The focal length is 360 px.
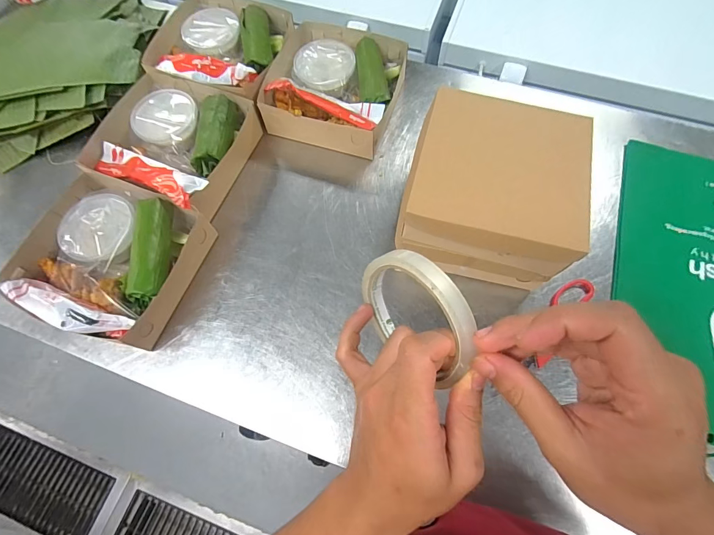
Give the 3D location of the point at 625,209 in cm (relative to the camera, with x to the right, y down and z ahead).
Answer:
(42.3, -9.2, 57.2)

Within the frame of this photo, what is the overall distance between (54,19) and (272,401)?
2.802ft

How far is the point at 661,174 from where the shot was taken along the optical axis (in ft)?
1.95

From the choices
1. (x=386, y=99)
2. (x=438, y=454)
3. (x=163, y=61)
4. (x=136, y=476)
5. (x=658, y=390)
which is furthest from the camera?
(x=136, y=476)

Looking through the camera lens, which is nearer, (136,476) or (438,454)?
(438,454)

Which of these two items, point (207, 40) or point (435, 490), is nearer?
point (435, 490)

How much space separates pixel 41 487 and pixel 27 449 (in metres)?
0.14

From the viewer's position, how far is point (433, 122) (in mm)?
459

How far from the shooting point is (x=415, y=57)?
794 mm

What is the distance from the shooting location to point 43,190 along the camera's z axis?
625mm

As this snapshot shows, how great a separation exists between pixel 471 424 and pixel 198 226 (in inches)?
17.58

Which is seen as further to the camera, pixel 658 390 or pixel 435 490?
pixel 435 490

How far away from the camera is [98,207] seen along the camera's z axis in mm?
523

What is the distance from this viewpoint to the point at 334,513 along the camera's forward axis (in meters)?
0.23

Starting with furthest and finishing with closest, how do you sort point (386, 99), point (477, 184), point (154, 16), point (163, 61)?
point (154, 16), point (163, 61), point (386, 99), point (477, 184)

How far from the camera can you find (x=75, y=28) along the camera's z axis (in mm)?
693

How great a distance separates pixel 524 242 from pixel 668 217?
340 mm

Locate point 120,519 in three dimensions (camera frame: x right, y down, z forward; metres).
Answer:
(-0.791, 0.842, 1.212)

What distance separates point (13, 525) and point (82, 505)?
0.25m

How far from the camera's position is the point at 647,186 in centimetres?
58.1

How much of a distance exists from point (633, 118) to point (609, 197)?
16.0cm

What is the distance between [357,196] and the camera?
59.4 cm

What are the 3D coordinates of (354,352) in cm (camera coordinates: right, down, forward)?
(-0.2, 5.9, 25.5)
